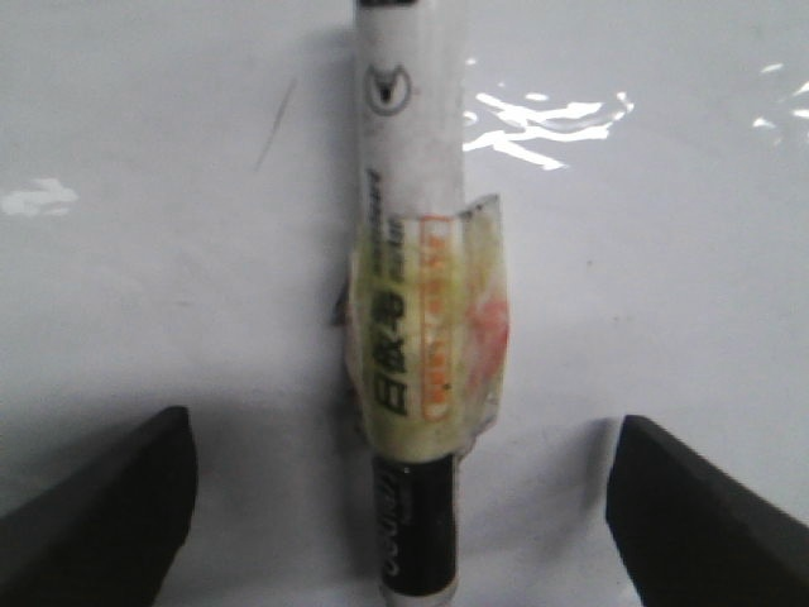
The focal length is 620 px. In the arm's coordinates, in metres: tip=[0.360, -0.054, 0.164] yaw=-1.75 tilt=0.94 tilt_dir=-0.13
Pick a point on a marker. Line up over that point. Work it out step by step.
Marker: at (427, 309)
Spot straight below the gripper: (402, 455)
Error right in the picture ≈ 0.004 m
Error up in the picture ≈ 0.009 m
Picture right, in the arm's axes = (cos(yaw), sin(yaw)) = (cos(-1.75), sin(-1.75)) = (-0.178, -0.984)
Picture up, in the arm's axes = (-sin(yaw), cos(yaw)) = (0.984, -0.178)
Move = error right * picture right + error up * picture up = 0.004 * (-0.178, -0.984) + 0.009 * (0.984, -0.178) = (0.008, -0.006) m
Goal = tip + move = (0.360, -0.054) + (0.008, -0.006) = (0.368, -0.060) m
Distance to move = sqrt(0.008^2 + (-0.006)^2) = 0.010 m
Lined up before the move (within 0.02 m)? 0.010 < 0.02, so yes
